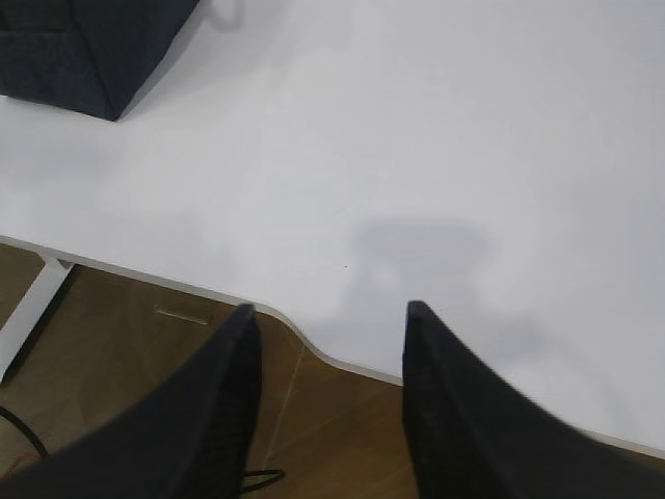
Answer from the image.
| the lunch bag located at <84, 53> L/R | left |
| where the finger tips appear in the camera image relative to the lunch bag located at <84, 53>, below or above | below |
